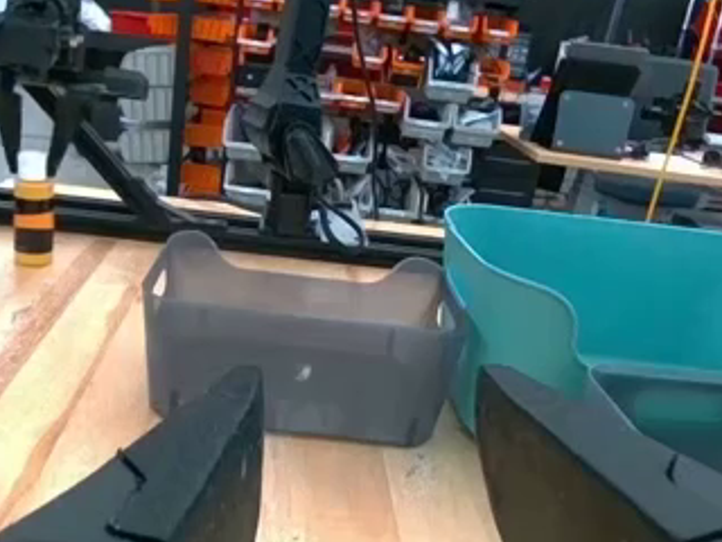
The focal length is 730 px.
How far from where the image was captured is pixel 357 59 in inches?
88.97

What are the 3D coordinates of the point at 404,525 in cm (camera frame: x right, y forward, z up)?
(2.2, 38.0, -13.1)

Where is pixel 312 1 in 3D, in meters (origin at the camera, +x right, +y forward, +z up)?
(-0.047, 0.689, 0.257)

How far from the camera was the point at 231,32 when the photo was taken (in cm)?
247.7

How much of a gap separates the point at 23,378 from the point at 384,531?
0.823 ft

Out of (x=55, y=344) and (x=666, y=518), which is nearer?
(x=666, y=518)

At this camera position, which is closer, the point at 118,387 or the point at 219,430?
the point at 219,430

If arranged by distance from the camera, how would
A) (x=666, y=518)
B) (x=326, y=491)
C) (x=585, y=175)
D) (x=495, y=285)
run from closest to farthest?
(x=666, y=518)
(x=326, y=491)
(x=495, y=285)
(x=585, y=175)

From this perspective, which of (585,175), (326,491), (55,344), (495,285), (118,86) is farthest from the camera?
(585,175)

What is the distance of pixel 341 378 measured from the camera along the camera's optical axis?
428 millimetres

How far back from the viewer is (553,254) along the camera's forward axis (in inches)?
24.20

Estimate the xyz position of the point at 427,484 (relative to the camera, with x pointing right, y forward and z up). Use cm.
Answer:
(3.7, 41.8, -12.1)

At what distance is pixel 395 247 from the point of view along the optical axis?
0.78 metres

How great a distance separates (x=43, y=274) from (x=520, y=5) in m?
1.97

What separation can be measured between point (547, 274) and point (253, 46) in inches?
79.66

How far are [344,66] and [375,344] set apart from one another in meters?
2.03

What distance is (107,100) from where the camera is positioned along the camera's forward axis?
2.011ft

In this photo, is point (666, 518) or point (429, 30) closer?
point (666, 518)

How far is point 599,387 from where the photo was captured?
0.39m

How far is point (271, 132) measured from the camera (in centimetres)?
69.8

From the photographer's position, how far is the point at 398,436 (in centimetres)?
45.2

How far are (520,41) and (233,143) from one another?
3.138 ft

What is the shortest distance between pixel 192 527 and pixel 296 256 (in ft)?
2.26
